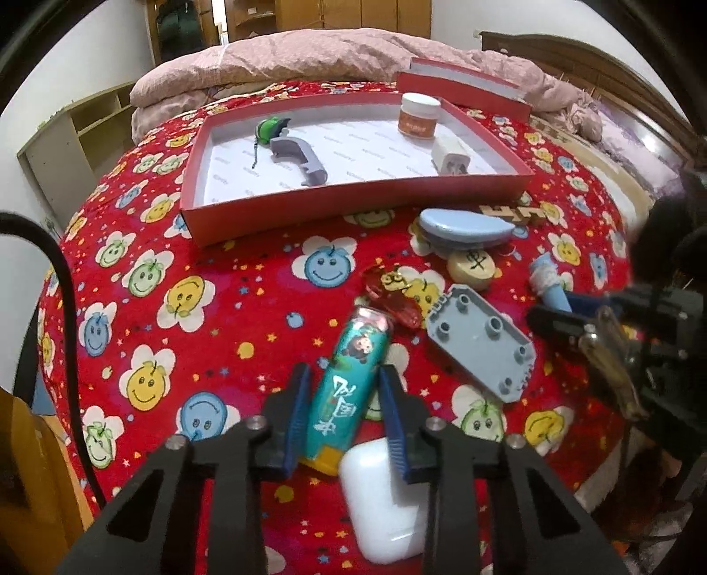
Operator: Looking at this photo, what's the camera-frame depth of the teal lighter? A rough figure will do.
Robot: Approx. 11 centimeters
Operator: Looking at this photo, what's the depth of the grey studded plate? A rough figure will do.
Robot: Approx. 13 centimeters
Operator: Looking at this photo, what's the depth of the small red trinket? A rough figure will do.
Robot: Approx. 13 centimeters
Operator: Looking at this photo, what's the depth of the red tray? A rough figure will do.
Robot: Approx. 16 centimeters
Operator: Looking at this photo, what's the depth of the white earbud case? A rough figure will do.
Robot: Approx. 8 centimeters
